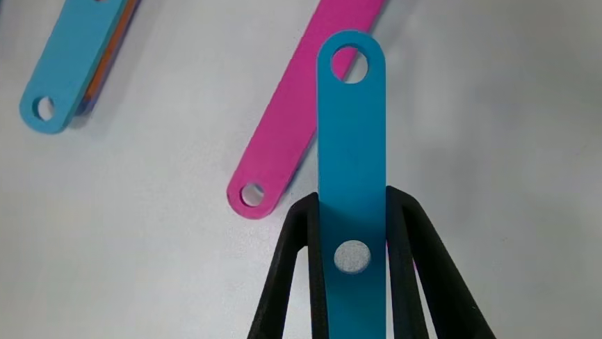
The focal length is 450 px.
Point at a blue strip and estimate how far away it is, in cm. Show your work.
Location: (89, 16)
Endpoints: (51, 33), (102, 56)
Size in the image = sqrt((102 - 51)^2 + (56 - 33)^2) = 56 px
Physical size: about 2.1 cm
Depth = focal length * physical size / size in the image = 450 * 2.1 / 56 = 16.9 cm
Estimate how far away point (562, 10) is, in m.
0.164
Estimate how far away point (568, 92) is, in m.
0.168
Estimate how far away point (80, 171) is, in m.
0.190
